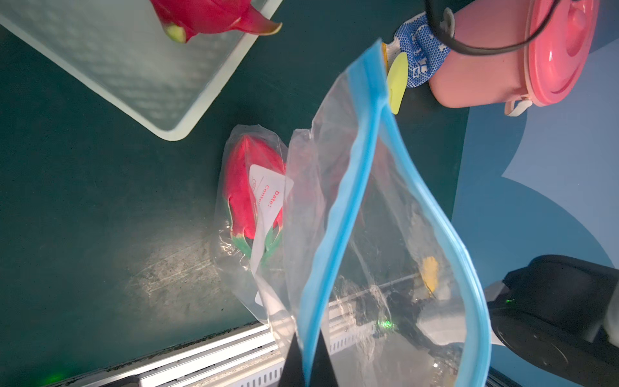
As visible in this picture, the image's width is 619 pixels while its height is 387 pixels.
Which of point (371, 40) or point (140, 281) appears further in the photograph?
point (371, 40)

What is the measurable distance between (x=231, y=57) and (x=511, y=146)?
66.2 centimetres

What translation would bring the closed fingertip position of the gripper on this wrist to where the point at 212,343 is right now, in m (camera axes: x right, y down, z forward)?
(-0.151, 0.157, 0.257)

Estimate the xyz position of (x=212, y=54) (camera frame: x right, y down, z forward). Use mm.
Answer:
(-117, -179, 272)

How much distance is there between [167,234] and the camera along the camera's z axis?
0.959 ft

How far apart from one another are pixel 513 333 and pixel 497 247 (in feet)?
1.629

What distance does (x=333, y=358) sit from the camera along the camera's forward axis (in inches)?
8.50

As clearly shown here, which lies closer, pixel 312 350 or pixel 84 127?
pixel 312 350

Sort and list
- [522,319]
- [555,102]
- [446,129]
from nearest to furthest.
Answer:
1. [522,319]
2. [555,102]
3. [446,129]

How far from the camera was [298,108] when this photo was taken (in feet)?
1.138

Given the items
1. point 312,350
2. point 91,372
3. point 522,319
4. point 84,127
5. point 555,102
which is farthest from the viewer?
point 555,102

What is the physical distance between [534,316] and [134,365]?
474 millimetres

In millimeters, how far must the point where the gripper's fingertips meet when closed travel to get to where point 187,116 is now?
212

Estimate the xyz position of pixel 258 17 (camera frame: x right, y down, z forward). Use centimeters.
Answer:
(-4.3, -15.9, 19.4)

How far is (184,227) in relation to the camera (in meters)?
0.301

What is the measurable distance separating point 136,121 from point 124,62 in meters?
0.056

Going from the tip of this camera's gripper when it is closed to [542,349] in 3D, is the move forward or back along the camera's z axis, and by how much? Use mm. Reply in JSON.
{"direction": "forward", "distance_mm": 94}

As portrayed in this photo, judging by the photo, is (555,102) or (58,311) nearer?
(58,311)

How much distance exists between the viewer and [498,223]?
0.575 meters

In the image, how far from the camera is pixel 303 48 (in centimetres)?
33.1

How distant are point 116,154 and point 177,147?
6.2 cm

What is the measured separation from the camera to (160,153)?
0.271 meters

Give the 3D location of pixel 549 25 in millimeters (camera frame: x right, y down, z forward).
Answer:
(339, -237, 302)

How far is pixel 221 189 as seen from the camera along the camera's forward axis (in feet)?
1.024

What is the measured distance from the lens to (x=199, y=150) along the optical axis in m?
0.291

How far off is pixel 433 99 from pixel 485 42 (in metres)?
0.148

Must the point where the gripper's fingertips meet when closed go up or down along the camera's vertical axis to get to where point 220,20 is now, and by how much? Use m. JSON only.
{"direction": "up", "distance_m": 0.199}
